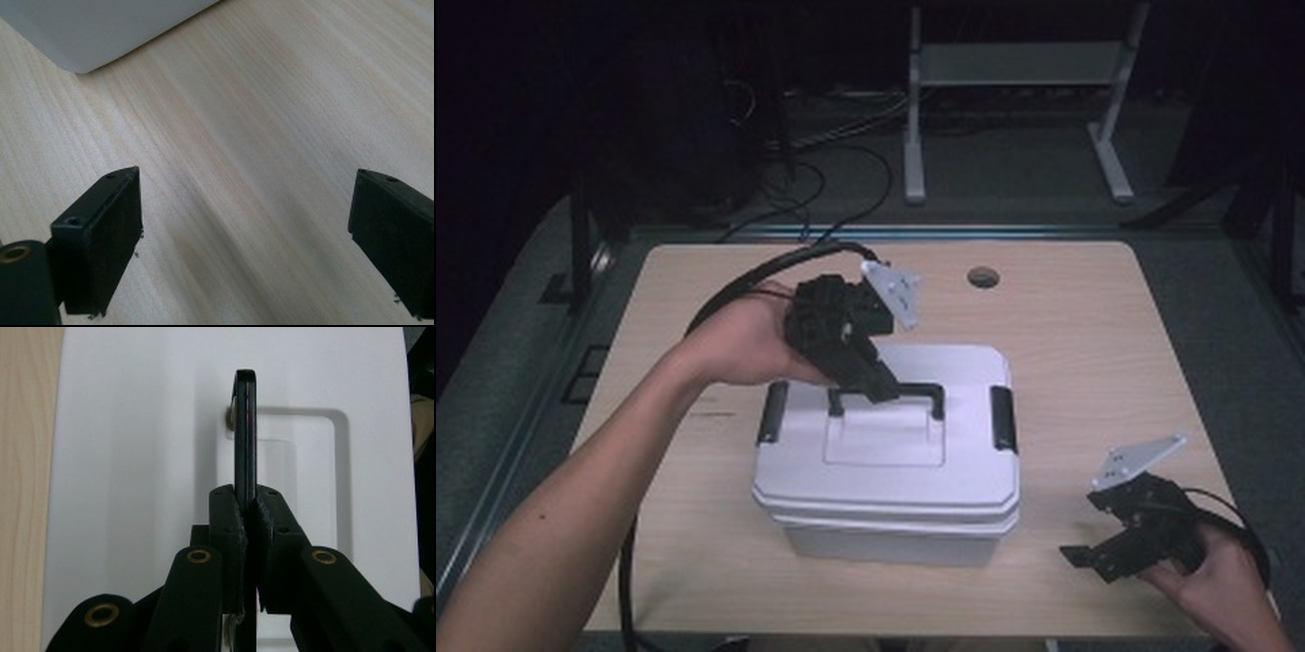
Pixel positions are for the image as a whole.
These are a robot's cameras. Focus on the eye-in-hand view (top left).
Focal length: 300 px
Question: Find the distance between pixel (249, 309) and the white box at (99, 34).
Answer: 13.5 centimeters.

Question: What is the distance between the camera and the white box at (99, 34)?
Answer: 13.0 centimeters.

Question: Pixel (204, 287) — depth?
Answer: 12.5 centimeters.

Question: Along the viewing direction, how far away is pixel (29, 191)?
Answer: 14.1 centimeters.

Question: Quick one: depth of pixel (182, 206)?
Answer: 13.4 centimeters.

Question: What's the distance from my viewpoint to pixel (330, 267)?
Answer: 12.3 centimeters.

